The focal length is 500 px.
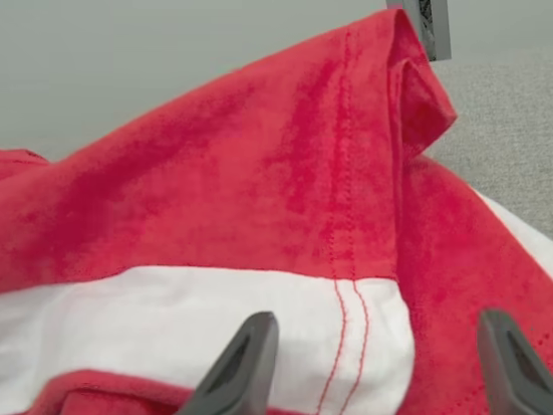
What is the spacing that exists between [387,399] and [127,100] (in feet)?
2.264

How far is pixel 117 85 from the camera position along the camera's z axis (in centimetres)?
72.3

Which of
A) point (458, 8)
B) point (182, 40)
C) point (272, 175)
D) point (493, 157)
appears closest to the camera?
point (272, 175)

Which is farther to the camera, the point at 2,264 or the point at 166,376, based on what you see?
the point at 2,264

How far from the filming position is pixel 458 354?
0.389 ft

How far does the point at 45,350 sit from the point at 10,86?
72.4cm

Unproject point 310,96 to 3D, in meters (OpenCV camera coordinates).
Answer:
(0.010, -0.032, 0.152)

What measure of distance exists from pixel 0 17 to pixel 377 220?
72.0 centimetres

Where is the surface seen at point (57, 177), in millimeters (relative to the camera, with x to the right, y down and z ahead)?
(-57, -7, 147)

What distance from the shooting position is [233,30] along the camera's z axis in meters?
0.637

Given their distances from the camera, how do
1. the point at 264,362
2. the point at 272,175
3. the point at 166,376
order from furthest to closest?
the point at 272,175 → the point at 166,376 → the point at 264,362

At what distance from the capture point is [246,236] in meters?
0.134

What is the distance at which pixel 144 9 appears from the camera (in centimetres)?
65.1

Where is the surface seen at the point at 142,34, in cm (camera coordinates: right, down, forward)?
(-15.7, -20.4, 67.0)

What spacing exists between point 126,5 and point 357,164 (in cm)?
59.3

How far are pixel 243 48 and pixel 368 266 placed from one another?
0.566 metres

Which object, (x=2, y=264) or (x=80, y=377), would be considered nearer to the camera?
(x=80, y=377)

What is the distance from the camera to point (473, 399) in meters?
0.110

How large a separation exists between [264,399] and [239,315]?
0.105 ft

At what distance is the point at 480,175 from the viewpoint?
0.186 metres

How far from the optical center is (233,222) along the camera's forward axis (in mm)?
137

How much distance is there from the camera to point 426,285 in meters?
0.133

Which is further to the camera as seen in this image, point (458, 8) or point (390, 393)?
point (458, 8)
